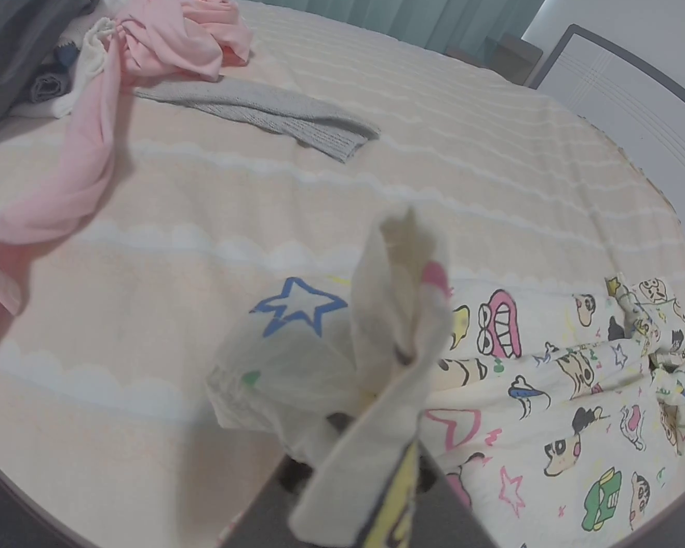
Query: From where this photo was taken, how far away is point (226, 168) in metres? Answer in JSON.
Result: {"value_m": 0.165}
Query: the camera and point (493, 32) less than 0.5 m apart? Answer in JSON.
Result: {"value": false}
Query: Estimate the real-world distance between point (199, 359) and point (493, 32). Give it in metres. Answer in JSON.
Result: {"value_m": 1.809}
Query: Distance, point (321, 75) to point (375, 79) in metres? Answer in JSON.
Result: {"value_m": 0.103}
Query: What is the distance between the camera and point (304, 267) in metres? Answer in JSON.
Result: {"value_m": 0.142}
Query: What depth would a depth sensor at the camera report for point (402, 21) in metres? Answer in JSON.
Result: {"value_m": 0.911}
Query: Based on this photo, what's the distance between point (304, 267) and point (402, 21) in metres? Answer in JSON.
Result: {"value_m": 1.424}
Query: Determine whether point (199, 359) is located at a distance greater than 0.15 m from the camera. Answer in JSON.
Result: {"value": false}
